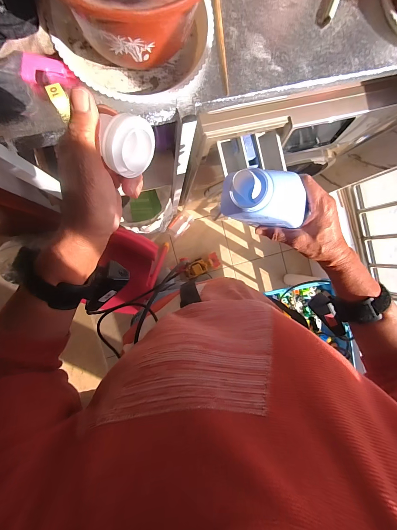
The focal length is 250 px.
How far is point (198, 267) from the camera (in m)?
1.315
